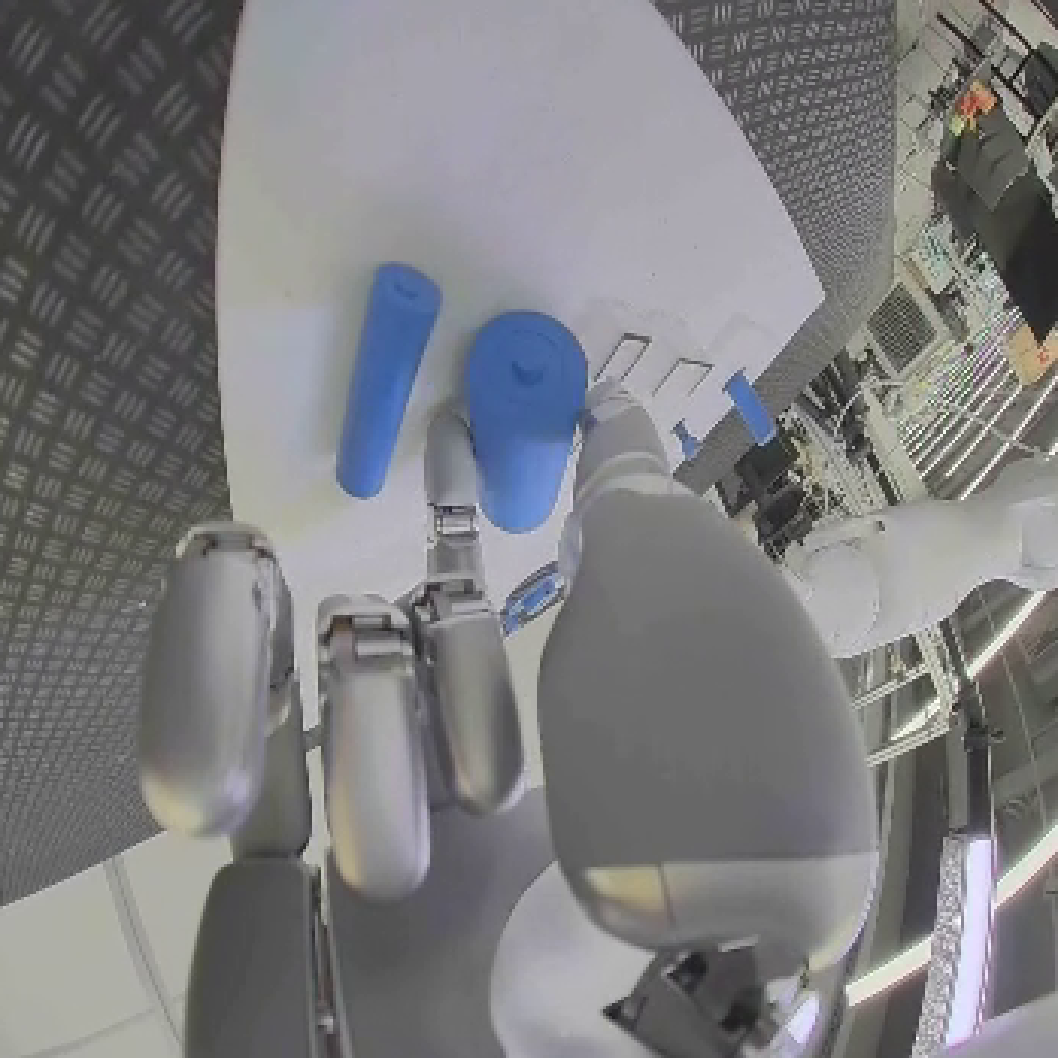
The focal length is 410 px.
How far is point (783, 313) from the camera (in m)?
0.237
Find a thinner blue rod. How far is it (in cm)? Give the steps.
Pixel: (386, 377)
Endpoints: (358, 498), (411, 268)
Size in the image = sqrt((411 - 358)^2 + (498 - 268)^2) = 236 px
Real size ≈ 4.9 cm
Distance from the camera = focal length * real size / size in the image = 410 * 4.9 / 236 = 8.5 cm
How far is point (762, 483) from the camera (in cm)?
172.9
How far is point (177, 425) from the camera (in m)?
0.070
